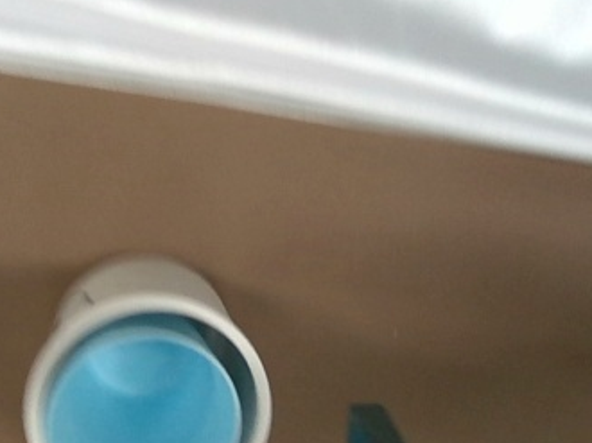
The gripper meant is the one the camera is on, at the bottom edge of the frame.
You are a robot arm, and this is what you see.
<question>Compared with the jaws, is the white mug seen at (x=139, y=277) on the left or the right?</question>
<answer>left</answer>
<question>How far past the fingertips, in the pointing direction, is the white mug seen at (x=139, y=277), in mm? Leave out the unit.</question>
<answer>135</answer>
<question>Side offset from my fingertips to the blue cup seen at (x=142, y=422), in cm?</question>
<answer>left: 1.4</answer>
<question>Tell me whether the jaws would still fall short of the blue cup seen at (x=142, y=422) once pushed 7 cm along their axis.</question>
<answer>Yes</answer>
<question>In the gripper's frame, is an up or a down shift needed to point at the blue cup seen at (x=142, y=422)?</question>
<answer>down</answer>
